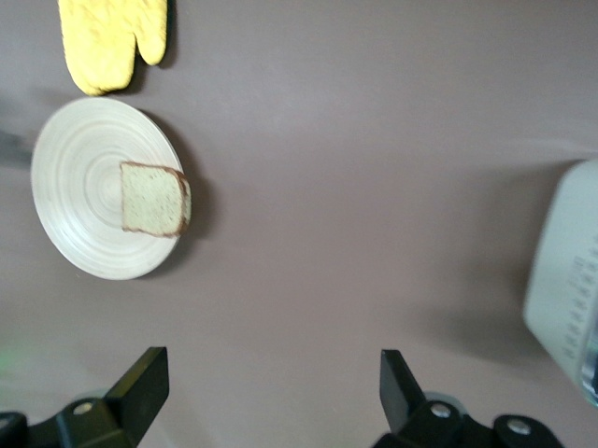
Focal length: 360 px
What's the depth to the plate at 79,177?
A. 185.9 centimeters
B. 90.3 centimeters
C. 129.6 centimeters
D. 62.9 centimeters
D.
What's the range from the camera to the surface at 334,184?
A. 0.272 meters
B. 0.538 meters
B.
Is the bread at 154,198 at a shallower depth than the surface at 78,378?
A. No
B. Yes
B.
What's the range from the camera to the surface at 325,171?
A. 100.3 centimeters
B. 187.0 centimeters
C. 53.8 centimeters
C.
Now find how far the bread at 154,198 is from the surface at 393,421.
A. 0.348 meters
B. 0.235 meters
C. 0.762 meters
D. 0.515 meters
D.
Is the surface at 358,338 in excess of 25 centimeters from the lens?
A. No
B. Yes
B.
